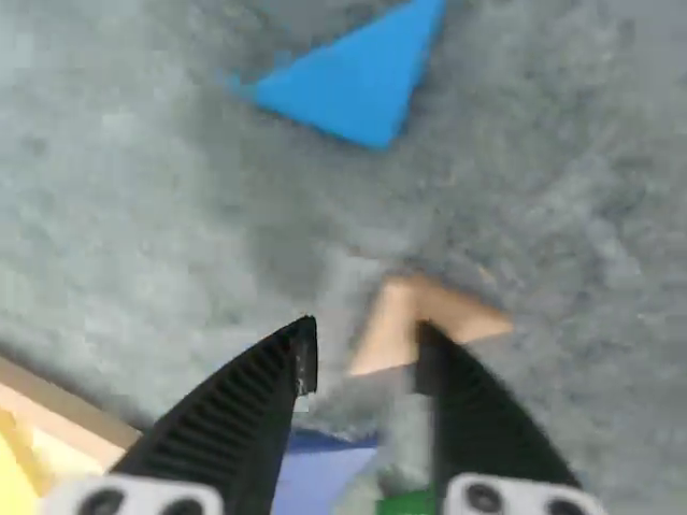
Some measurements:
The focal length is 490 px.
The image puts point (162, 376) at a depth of 0.146 metres.
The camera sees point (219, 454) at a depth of 0.084 metres.
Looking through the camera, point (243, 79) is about 0.108 metres away.
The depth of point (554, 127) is 0.106 metres.
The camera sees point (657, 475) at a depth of 0.143 metres.
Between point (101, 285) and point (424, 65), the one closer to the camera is point (424, 65).
